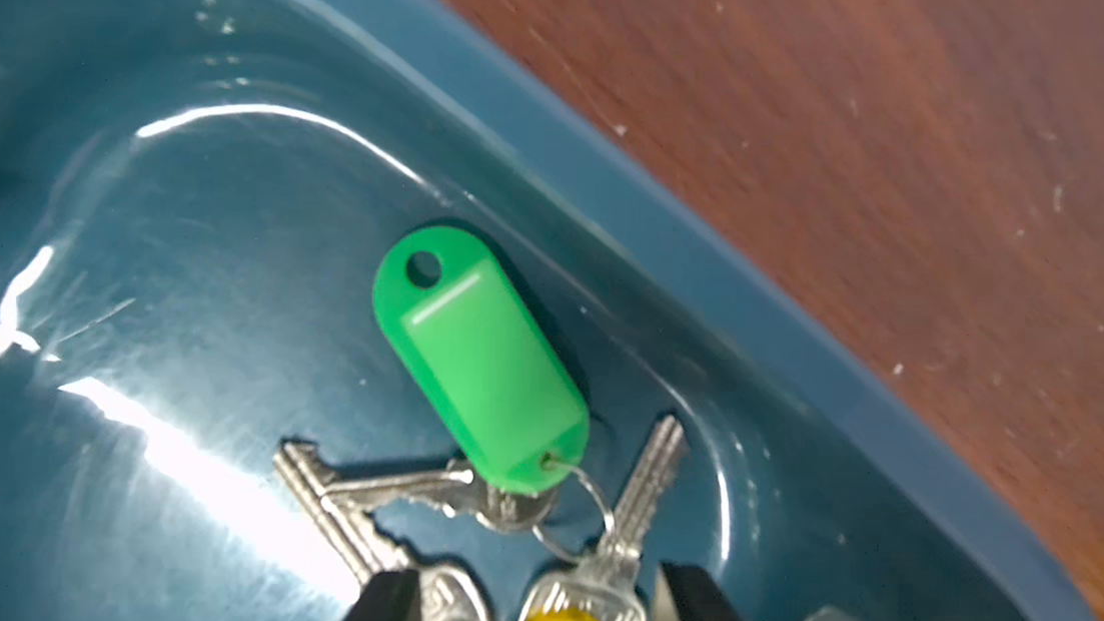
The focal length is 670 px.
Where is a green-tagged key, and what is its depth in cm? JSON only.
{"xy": [456, 321], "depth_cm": 11.8}
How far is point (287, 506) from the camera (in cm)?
12.3
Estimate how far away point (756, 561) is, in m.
0.13
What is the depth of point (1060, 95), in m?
0.13
